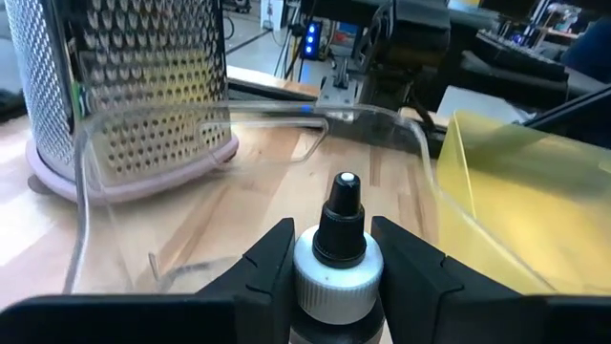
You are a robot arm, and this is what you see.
Q: the dark bottle near (x=336, y=281) or point (x=202, y=98) nearer to camera
A: The dark bottle near (x=336, y=281)
Q: point (x=40, y=251) or the nozzle near (x=345, y=195) nearer to camera
A: The nozzle near (x=345, y=195)
Q: point (x=492, y=173) or point (x=21, y=208) nearer to camera
A: Point (x=21, y=208)
Q: point (x=40, y=76) or point (x=160, y=179) nearer to camera
A: Point (x=40, y=76)
Q: Determine the distance from the nozzle near (x=345, y=195) to the dark bottle near (x=336, y=281). A rough figure will do.
A: 1 inch
Q: I'd like the distance from the camera to point (x=155, y=151). A rough figure will do.
A: 9 inches
Q: For the log: distance between point (x=160, y=179) and point (x=40, y=76)? A rough figure will do.
A: 4 inches
Q: Any idea how far point (x=40, y=251) is from point (x=492, y=173)? A rough figure will do.
A: 17 inches
